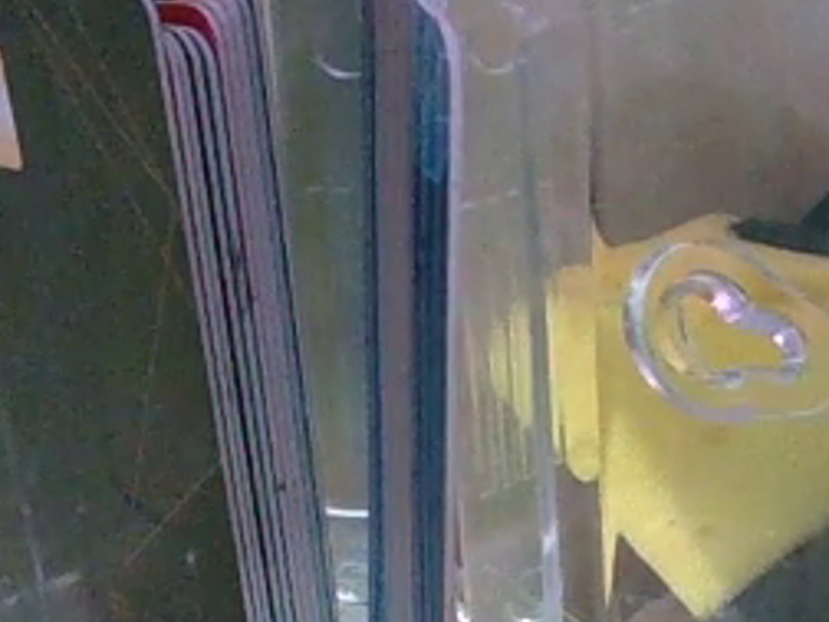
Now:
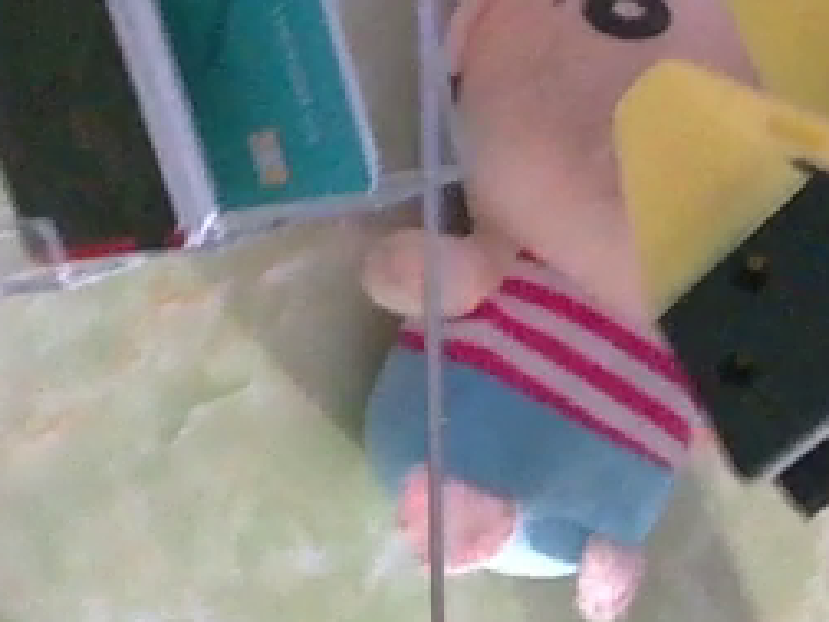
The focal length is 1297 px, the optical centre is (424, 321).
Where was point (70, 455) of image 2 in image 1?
out of view
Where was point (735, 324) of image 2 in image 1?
moved
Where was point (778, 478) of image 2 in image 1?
moved
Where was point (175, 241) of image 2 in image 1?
out of view
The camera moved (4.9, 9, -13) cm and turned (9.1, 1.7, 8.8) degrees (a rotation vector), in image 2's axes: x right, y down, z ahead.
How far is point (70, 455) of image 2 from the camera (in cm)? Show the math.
Match in image 1: out of view, so can't triangulate
Estimated depth ≈ 31.7 cm
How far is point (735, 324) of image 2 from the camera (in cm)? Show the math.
Match in image 1: it moved, so can't triangulate
Estimated depth ≈ 20.7 cm
